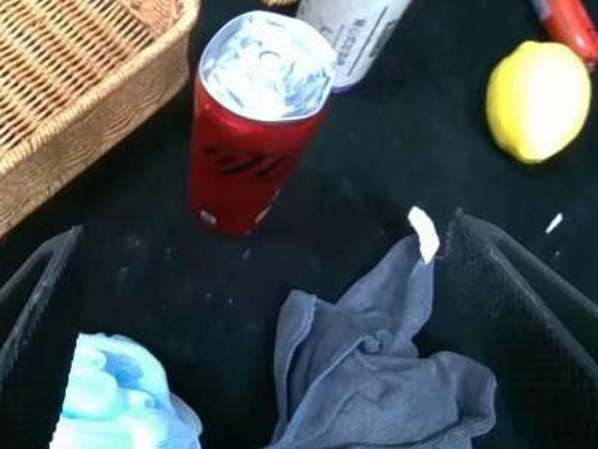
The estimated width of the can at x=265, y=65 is 5.0 centimeters.
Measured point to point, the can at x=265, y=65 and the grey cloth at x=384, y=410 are 18.7 centimeters apart.
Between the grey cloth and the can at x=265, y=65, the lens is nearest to the can.
